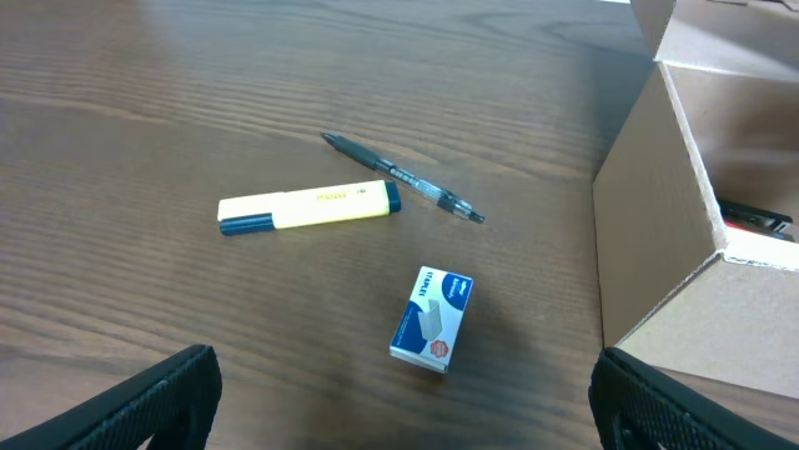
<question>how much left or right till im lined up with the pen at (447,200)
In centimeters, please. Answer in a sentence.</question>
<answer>The lateral move that lines the hand up with the pen at (447,200) is 3.1cm to the right.</answer>
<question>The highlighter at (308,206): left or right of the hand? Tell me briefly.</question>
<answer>The highlighter at (308,206) is positioned to the gripper's left.</answer>
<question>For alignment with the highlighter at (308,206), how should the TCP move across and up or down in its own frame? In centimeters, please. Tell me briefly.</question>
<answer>Move the gripper 6.0cm to the left and 3.2cm down.</answer>
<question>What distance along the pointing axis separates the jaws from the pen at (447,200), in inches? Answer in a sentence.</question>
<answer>The along-axis distance from the fingertips to the pen at (447,200) works out to 7.4in.</answer>
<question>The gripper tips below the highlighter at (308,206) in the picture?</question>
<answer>Yes.</answer>
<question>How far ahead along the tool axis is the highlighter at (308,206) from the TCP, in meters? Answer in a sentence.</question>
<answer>Projected onto the approach axis, the distance from the fingertips to the highlighter at (308,206) comes to 0.170m.</answer>
